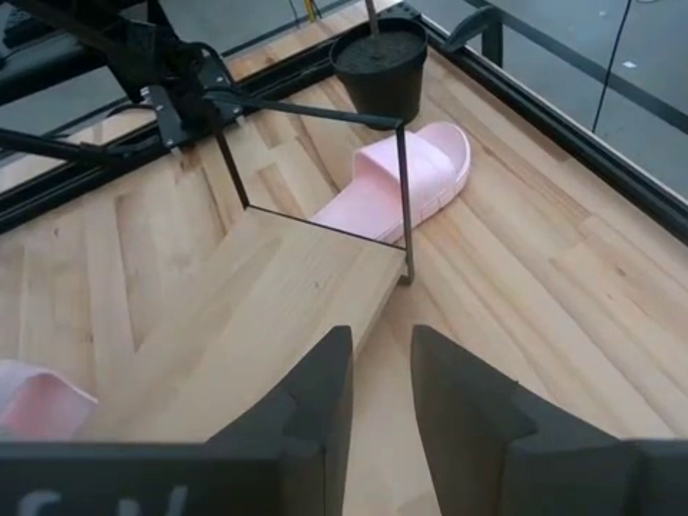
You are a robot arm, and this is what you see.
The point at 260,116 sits 28 inches from the camera.
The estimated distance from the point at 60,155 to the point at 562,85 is 74 inches.
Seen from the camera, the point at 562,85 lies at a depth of 75 inches.
